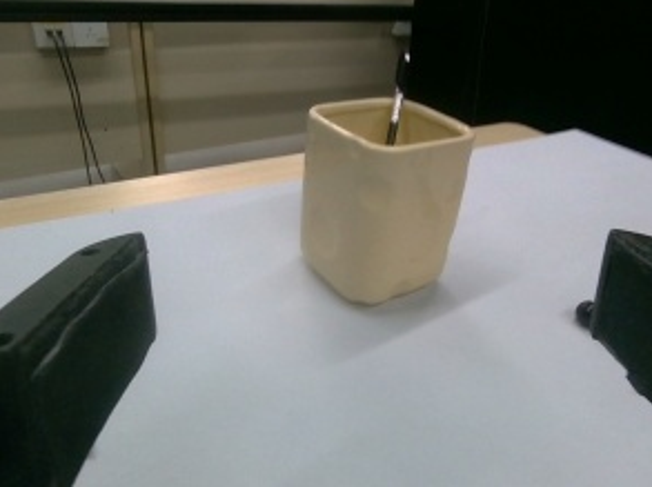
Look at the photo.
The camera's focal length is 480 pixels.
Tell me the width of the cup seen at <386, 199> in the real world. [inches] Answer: around 3.7 inches
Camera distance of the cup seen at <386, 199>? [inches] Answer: around 10.2 inches
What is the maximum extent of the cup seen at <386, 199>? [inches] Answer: around 5.4 inches
